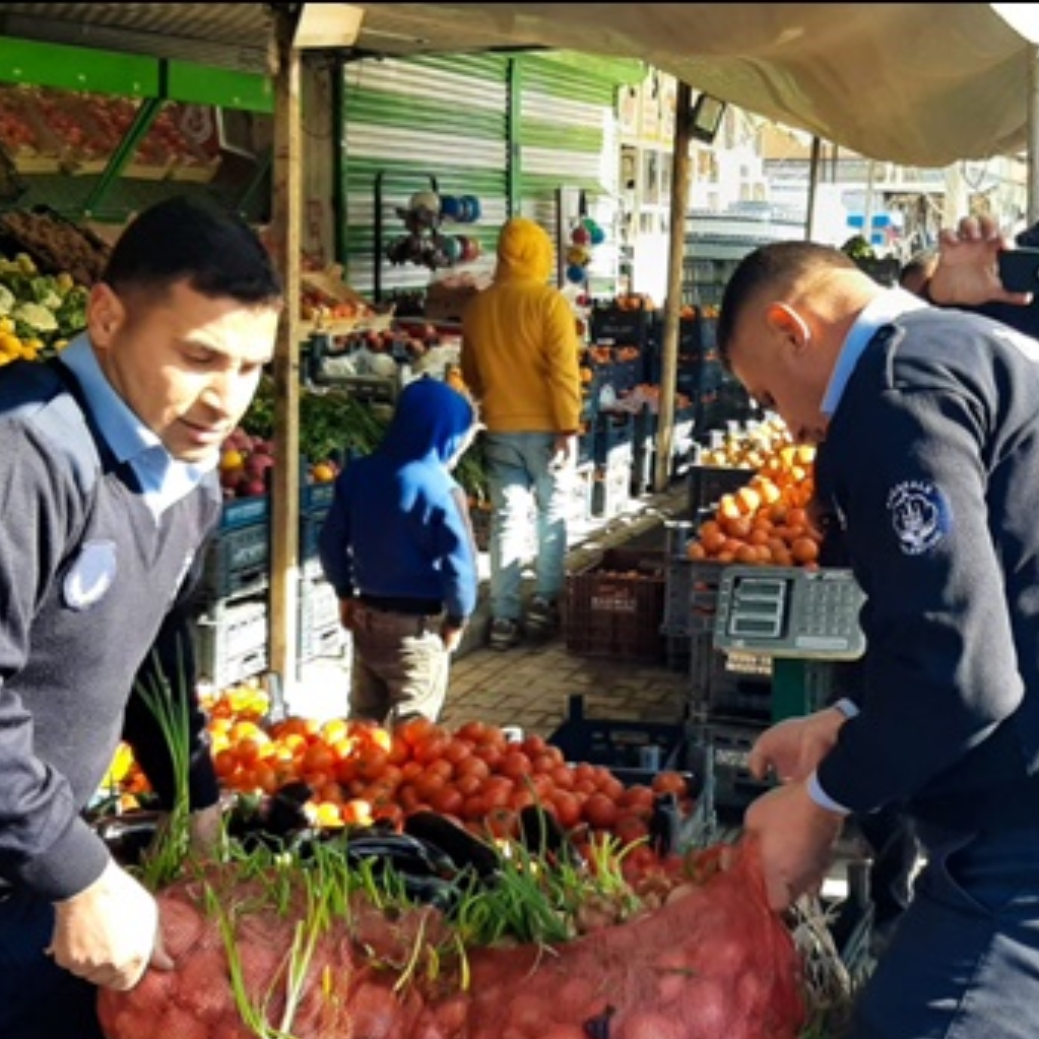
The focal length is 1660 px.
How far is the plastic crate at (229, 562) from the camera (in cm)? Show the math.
Endpoints: (232, 528), (232, 599)
True size ≈ 28.2 cm
Size in pixels = 599 − 528 = 71 px
Distance from the camera = focal length × true size / size in pixels = 1660 × 28.2 / 71 = 659.3 cm
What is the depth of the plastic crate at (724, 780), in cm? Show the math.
Endpoints: (727, 721), (727, 828)
True size ≈ 33.6 cm
Size in pixels = 828 − 721 = 107 px
Distance from the camera = focal length × true size / size in pixels = 1660 × 33.6 / 107 = 521.3 cm
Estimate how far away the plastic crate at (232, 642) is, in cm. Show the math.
Endpoints: (232, 603), (231, 685)
True size ≈ 31.9 cm
Size in pixels = √((232 − 231)² + (685 − 603)²) = 82 px
Distance from the camera = focal length × true size / size in pixels = 1660 × 31.9 / 82 = 645.8 cm
